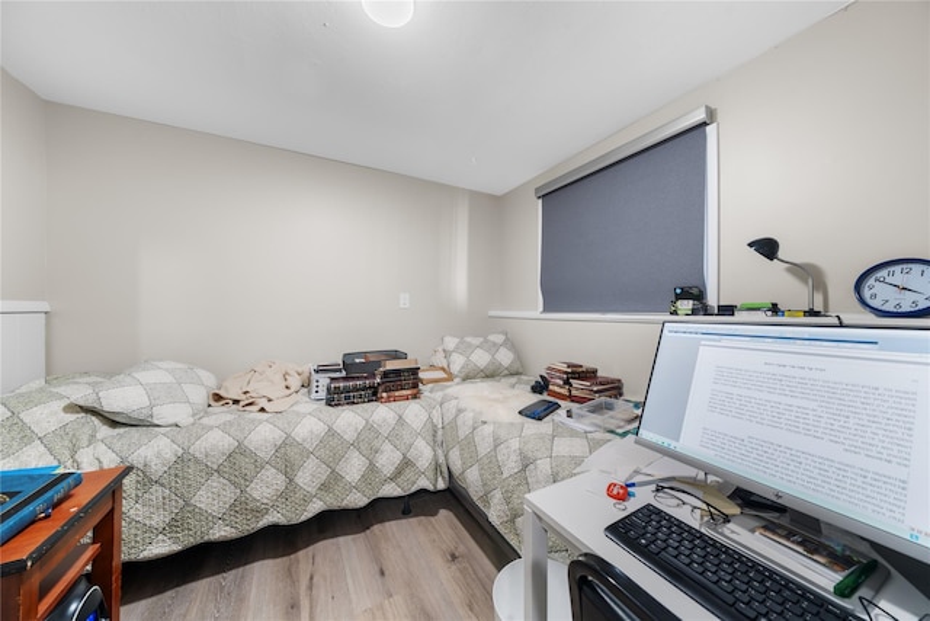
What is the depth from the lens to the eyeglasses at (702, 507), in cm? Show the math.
Edges: (654, 487), (730, 518)
Physical size across the line of sight ≈ 20.7 cm
Size in the image = sqrt((730 - 654)^2 + (518 - 487)^2) = 82 px
Focal length ≈ 320 px
Distance from the camera = focal length * physical size / size in the image = 320 * 20.7 / 82 = 80.8 cm
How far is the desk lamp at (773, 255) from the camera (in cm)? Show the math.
Edges: (754, 239), (820, 311)
Physical size across the line of sight ≈ 39.0 cm
Size in the image = sqrt((820 - 754)^2 + (311 - 239)^2) = 98 px
Distance from the camera = focal length * physical size / size in the image = 320 * 39.0 / 98 = 127.3 cm
